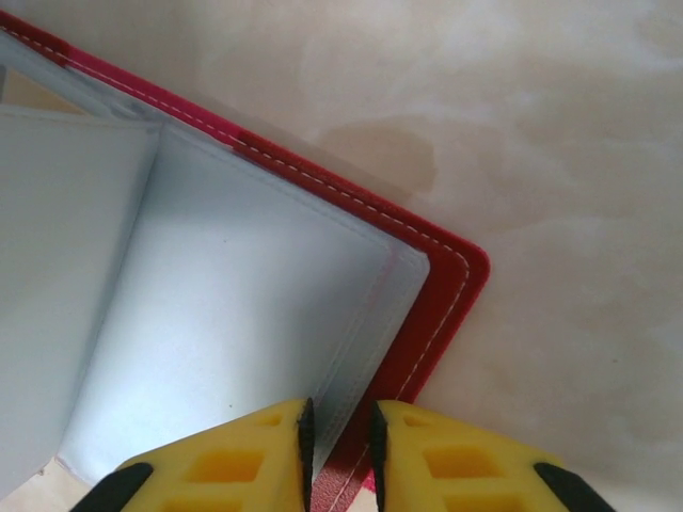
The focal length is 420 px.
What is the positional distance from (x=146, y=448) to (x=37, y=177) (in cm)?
7.2

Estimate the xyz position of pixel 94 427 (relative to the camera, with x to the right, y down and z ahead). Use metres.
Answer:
(-0.064, 0.043, 0.108)

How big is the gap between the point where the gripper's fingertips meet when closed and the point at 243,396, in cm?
2.3

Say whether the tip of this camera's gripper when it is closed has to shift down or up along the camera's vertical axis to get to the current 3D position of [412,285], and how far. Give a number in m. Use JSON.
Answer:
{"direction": "up", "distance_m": 0.031}

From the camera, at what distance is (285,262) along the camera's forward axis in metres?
0.086

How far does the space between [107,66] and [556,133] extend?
0.099 meters

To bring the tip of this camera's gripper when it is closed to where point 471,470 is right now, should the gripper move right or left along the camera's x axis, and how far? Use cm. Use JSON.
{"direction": "right", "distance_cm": 2.2}

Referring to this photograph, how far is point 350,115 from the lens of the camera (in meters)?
0.086

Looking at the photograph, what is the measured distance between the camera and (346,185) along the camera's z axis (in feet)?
0.287

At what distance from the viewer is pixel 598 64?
0.074 meters

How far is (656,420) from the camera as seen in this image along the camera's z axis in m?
0.083

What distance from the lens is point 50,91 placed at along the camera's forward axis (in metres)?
0.091

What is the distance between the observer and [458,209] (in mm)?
84

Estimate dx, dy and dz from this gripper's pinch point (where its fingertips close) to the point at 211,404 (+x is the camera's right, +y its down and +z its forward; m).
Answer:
(-0.031, -0.002, 0.004)

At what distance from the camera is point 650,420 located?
0.083m

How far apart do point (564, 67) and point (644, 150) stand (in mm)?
21

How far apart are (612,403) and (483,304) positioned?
32 millimetres

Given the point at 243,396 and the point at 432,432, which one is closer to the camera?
the point at 432,432

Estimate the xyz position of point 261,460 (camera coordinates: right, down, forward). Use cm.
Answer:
(-1.3, 3.2, 6.7)

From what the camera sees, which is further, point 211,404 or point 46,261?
point 211,404

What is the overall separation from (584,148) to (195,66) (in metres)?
0.081

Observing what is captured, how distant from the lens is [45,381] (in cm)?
9.3

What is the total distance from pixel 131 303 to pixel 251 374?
0.108 ft

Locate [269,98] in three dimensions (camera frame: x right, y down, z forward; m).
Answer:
(-0.015, -0.035, 0.089)
